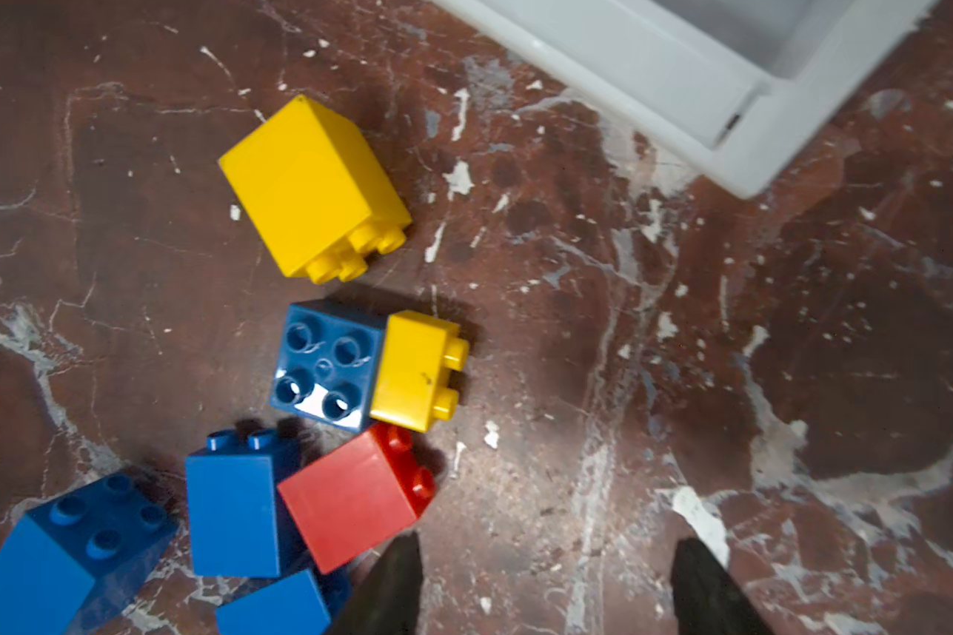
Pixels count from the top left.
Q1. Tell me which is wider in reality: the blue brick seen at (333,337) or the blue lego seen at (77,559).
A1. the blue lego

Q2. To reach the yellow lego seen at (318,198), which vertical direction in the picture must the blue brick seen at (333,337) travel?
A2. up

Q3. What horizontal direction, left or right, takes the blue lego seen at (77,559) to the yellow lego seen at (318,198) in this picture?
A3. right

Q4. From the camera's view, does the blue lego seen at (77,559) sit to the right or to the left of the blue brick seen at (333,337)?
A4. left

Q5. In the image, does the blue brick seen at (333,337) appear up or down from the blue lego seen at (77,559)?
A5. up

